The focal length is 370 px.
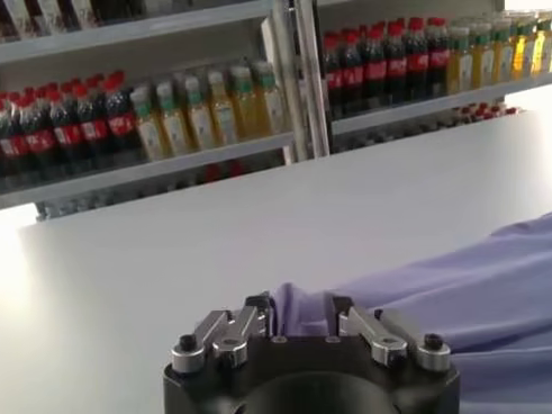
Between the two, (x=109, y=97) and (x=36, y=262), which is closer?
(x=36, y=262)

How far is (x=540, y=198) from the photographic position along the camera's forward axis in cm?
37.4

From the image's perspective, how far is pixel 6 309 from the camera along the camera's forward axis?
0.346 m

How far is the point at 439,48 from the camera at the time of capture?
112.3cm

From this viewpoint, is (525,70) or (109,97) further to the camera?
(525,70)

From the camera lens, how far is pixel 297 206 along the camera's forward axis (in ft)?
1.475

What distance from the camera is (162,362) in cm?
25.5

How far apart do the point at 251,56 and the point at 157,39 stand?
32.5 centimetres

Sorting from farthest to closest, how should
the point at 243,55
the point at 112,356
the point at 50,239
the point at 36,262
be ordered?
1. the point at 243,55
2. the point at 50,239
3. the point at 36,262
4. the point at 112,356

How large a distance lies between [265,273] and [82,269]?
0.678 ft

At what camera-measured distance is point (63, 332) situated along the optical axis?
30.3 centimetres

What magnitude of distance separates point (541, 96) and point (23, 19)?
6.354ft

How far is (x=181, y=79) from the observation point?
3.934 ft

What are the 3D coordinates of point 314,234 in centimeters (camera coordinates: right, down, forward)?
(3.9, 2.8, 38.2)

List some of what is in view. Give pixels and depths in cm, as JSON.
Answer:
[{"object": "T-shirt", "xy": [500, 271], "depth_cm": 27.4}]

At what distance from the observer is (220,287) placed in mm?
324

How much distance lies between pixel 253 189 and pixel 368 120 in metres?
0.727

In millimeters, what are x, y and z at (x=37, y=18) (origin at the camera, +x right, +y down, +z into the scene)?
(-597, -470, 926)
